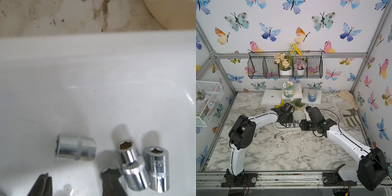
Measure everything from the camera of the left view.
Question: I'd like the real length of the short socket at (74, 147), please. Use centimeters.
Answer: Approximately 3 centimeters

